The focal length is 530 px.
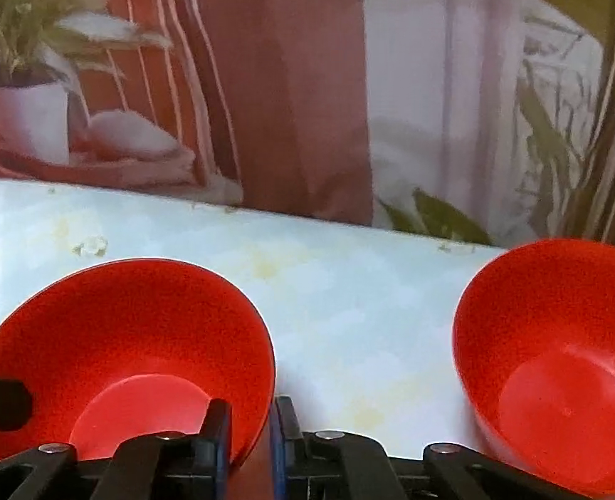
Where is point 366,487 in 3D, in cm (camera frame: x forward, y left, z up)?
(7.5, -1.0, -3.6)

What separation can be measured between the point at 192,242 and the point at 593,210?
263mm

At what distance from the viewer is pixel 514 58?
278 millimetres

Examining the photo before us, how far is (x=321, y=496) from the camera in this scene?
3.65 inches

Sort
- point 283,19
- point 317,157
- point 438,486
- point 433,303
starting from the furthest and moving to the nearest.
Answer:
point 317,157
point 283,19
point 433,303
point 438,486

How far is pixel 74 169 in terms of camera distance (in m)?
0.47

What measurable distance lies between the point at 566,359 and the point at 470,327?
0.214 ft

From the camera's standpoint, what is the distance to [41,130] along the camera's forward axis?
456mm

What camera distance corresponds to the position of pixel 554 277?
8.51 inches

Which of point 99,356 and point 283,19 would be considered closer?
point 99,356

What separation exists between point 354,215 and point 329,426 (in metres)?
0.22

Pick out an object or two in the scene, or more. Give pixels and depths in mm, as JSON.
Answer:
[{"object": "deeper red bowl", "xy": [594, 365], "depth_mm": 217}, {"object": "wide red bowl", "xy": [132, 337], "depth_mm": 194}]

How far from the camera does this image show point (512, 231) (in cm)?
35.9

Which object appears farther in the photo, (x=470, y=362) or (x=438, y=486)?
(x=470, y=362)

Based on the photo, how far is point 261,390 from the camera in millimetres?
156

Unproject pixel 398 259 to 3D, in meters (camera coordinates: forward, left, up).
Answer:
(0.302, -0.052, -0.005)

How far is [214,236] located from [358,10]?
0.17 metres

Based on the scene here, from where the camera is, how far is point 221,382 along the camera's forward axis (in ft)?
0.61
